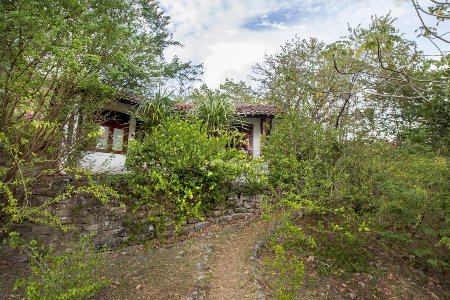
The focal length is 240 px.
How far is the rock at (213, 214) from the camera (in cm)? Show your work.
Edges: (206, 214), (220, 213)
True span ~ 37.5 cm
Apparent span = sqrt((220 - 206)**2 + (214 - 213)**2) = 14 px
Depth = focal length * true span / apparent span = 240 * 37.5 / 14 = 642.9 cm
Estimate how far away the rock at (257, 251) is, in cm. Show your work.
Edges: (258, 243), (254, 257)
True span ~ 28.2 cm
Apparent span = sqrt((258 - 254)**2 + (257 - 243)**2) = 15 px
Depth = focal length * true span / apparent span = 240 * 28.2 / 15 = 451.2 cm
